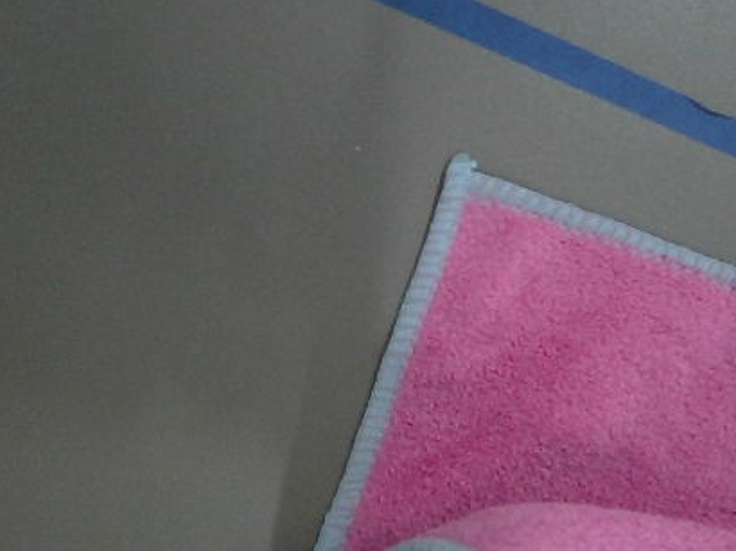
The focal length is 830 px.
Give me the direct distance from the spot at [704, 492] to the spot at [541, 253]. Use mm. Approx. 80 millimetres.
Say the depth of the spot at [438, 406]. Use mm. Approx. 208 millimetres.
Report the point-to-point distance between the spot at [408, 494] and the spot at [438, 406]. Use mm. Approx. 22 millimetres.
